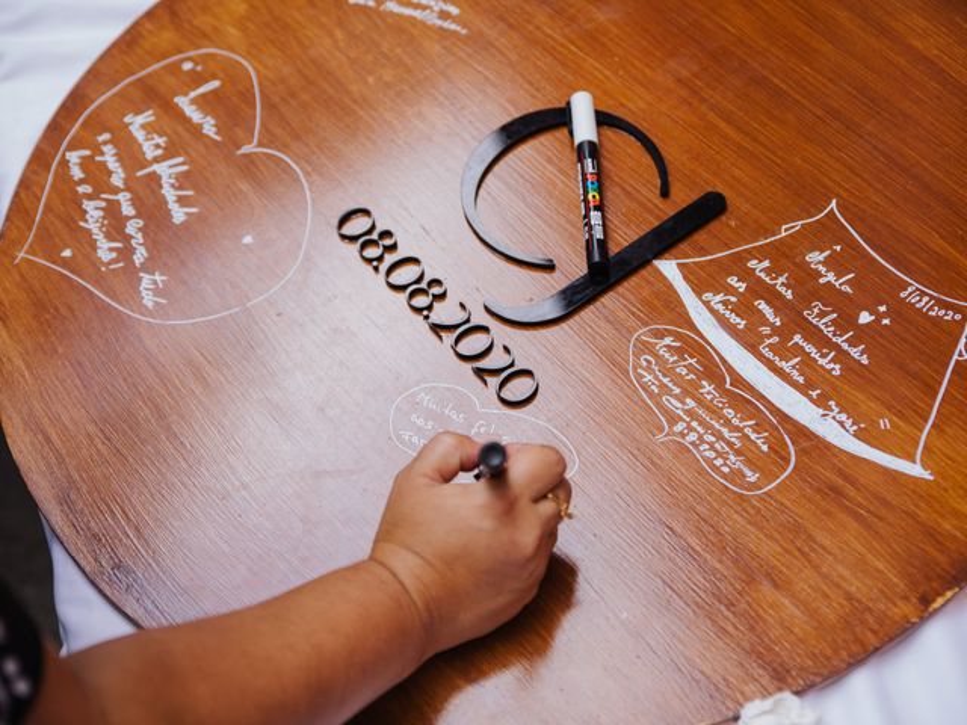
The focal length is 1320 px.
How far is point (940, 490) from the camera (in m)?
0.849
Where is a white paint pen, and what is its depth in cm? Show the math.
Pixel: (590, 180)
Edges: (580, 91), (599, 277)
Size in pixels = sqrt((599 - 580)^2 + (277 - 91)^2) = 187 px
Real size: about 13.5 cm
Depth = focal length * real size / size in pixels = 1320 * 13.5 / 187 = 95.3 cm
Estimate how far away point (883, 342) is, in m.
0.898
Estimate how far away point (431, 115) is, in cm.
100.5
